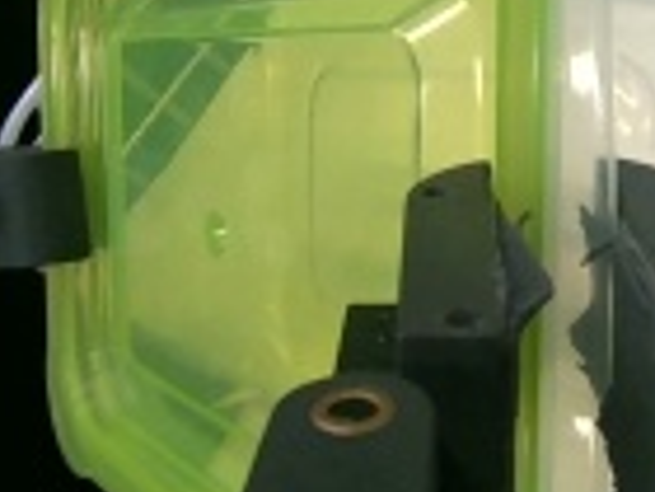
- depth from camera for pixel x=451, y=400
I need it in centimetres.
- 7.4 centimetres
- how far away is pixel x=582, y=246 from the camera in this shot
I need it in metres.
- 0.097 metres
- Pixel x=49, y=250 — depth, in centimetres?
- 25.7 centimetres
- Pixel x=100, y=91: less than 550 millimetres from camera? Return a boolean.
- true
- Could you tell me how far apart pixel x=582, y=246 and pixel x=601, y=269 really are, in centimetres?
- 0.3 centimetres
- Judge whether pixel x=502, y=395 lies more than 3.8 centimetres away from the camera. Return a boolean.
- true
